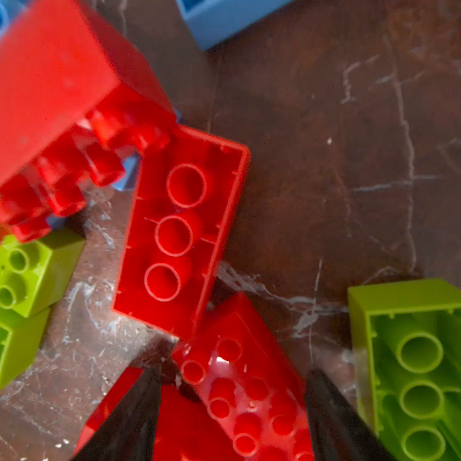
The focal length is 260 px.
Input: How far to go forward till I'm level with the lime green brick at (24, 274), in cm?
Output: 2.3 centimeters along the approach axis.
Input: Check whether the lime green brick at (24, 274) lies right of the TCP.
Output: no
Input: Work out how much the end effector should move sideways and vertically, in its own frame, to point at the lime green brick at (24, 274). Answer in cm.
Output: Go 7.8 centimeters left and 2.8 centimeters up.
